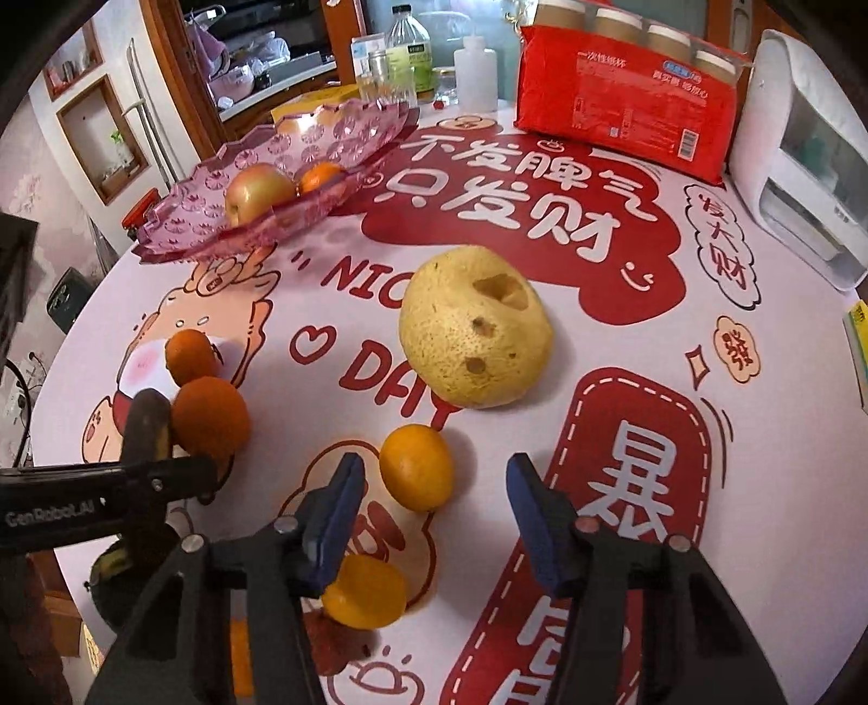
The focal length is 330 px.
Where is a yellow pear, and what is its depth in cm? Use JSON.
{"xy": [474, 329], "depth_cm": 11.5}
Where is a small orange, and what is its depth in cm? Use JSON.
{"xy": [191, 358], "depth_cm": 15.8}
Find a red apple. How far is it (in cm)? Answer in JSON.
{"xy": [260, 187], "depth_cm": 20.0}
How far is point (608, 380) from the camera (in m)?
0.162
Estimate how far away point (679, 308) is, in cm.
18.0
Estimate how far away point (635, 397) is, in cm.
15.5
